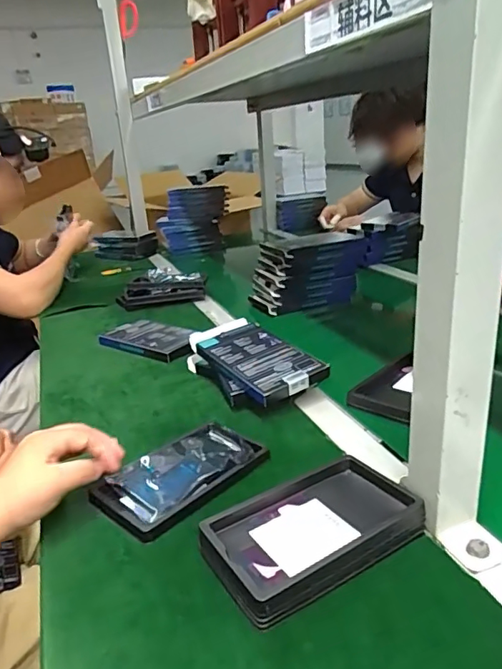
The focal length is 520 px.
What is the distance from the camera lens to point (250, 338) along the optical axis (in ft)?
2.283

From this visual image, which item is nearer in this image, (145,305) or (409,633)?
(409,633)

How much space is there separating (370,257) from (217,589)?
1050 mm

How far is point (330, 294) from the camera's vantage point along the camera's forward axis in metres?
1.009

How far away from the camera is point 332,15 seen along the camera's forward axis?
0.487m

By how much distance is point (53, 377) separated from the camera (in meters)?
0.772

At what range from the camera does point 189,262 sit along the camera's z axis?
5.265 ft

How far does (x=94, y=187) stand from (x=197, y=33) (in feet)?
4.433

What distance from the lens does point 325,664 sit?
1.050 ft

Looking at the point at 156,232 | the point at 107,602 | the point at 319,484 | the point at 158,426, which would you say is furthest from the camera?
the point at 156,232

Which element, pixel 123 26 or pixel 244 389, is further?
pixel 123 26

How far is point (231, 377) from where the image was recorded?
2.099 ft

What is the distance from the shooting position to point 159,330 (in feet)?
2.899

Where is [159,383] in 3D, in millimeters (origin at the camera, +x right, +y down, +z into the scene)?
(-128, 69, 722)

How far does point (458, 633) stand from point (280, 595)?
118mm

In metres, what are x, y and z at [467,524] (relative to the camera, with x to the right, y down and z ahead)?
(0.174, 0.153, 0.416)

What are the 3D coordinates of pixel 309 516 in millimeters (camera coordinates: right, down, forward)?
(48, 149, 421)

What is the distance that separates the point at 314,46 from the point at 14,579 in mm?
760

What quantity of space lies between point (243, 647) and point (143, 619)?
0.074m

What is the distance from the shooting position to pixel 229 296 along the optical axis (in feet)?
5.400

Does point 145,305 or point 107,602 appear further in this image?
point 145,305

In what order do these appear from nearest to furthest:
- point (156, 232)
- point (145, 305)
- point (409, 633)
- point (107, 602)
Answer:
point (409, 633)
point (107, 602)
point (145, 305)
point (156, 232)

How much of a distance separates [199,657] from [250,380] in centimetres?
32.1
